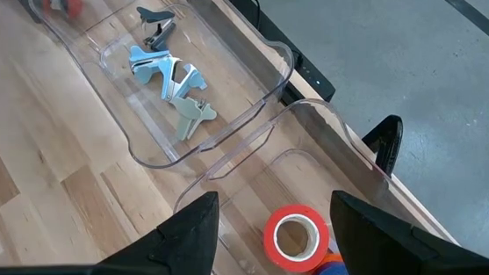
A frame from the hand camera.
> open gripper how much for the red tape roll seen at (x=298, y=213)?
58 millimeters
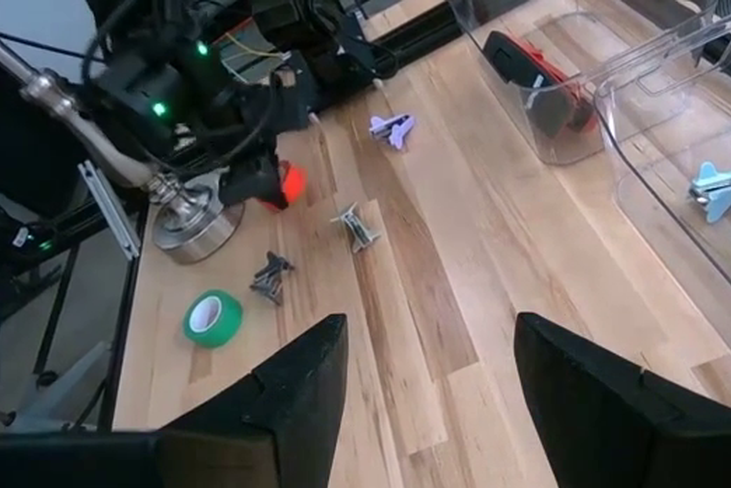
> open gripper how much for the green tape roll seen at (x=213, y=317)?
59 millimeters
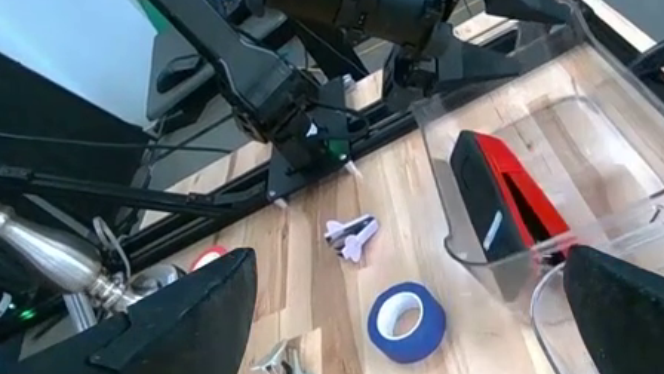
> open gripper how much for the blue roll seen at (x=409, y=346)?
63 millimeters
